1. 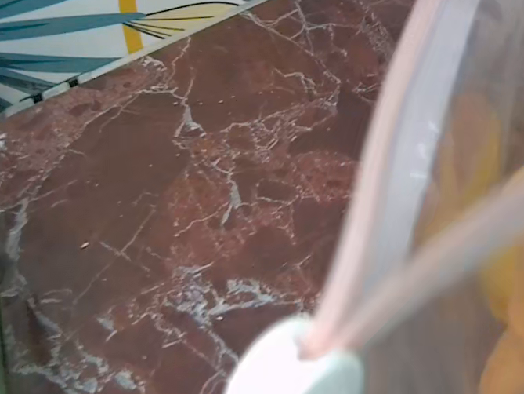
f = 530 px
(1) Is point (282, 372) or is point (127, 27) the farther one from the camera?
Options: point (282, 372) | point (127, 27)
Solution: point (127, 27)
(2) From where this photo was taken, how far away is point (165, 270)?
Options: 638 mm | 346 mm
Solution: 346 mm
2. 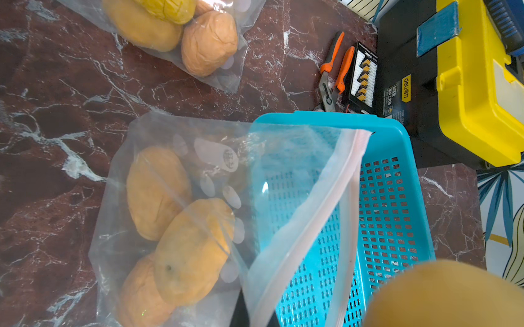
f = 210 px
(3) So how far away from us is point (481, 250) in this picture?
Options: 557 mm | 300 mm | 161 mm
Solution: 557 mm
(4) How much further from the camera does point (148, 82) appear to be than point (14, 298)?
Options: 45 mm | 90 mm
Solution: 90 mm
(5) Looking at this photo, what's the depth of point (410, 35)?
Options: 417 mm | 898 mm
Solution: 417 mm
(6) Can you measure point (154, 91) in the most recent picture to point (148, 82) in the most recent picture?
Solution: 14 mm
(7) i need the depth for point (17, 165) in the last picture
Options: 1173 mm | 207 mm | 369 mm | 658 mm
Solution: 207 mm
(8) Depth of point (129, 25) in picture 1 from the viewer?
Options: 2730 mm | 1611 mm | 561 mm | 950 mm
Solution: 561 mm
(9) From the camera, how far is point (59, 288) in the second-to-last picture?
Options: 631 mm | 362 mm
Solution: 362 mm
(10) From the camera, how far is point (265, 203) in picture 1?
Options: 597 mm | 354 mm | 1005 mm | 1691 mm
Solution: 354 mm
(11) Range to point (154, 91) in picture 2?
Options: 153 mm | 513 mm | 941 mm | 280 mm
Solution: 280 mm
